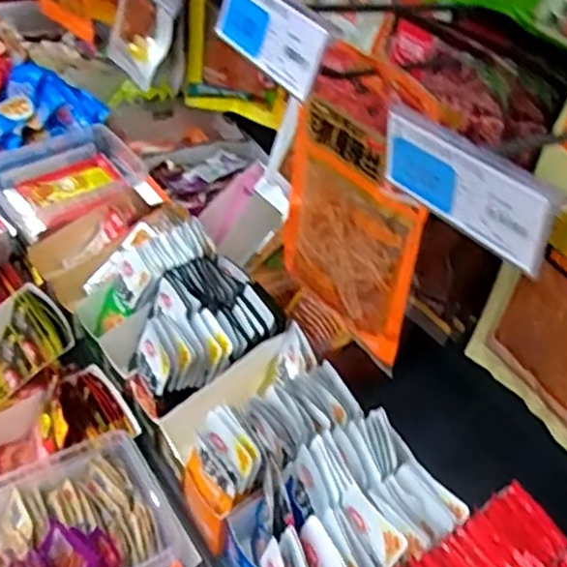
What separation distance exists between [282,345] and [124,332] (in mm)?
200

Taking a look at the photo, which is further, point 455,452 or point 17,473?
point 455,452

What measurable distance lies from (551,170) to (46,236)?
67.6 cm

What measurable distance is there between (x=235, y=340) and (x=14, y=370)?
285 mm

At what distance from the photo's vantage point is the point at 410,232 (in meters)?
0.471

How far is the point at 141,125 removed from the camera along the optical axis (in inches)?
45.79

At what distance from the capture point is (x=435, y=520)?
0.581 m

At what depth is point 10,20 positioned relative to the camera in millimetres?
1392

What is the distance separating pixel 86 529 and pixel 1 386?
245mm

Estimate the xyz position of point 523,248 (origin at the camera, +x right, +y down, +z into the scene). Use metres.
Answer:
(0.104, -0.015, 0.293)

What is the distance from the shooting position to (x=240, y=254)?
913 millimetres

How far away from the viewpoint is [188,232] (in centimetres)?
84.7

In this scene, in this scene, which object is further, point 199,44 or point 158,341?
point 199,44

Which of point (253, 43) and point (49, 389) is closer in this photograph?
point (253, 43)

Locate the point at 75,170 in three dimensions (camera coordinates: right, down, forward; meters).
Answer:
(-0.310, -0.168, 1.021)

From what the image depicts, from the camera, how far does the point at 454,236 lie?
1.786ft

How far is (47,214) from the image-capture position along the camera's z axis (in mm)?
932

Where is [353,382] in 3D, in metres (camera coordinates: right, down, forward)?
(0.087, 0.123, 0.835)

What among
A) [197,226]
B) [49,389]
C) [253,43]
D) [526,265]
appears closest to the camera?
[526,265]

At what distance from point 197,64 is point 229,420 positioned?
539mm

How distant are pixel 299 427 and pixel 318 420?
0.78 inches

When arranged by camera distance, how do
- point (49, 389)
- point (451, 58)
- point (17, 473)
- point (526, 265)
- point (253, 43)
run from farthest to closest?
point (49, 389)
point (17, 473)
point (451, 58)
point (253, 43)
point (526, 265)

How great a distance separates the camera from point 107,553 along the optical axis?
0.645 m
